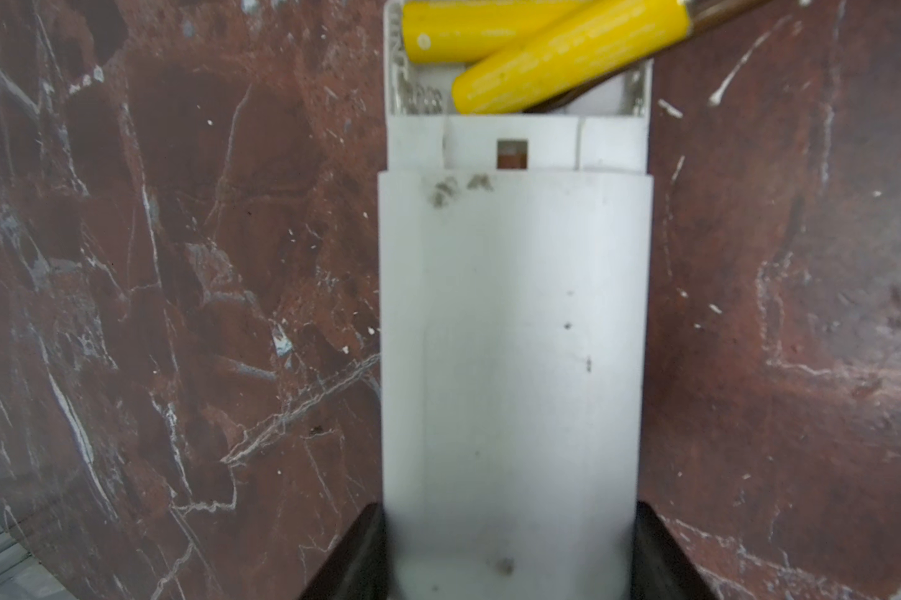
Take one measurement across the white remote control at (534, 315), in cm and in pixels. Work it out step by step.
True size: about 5.0 cm
Endpoints: (380, 315), (646, 315)
Size in pixels = 646 - 380 = 266 px
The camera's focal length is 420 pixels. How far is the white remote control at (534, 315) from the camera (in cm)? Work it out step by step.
Depth = focal length * true size / size in pixels = 420 * 5.0 / 266 = 7.9 cm
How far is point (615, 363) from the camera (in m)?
0.077
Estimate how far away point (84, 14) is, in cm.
15.6
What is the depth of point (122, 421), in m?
0.239
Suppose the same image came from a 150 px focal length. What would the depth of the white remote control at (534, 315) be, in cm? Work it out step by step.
Depth = focal length * true size / size in pixels = 150 * 5.0 / 266 = 2.8 cm
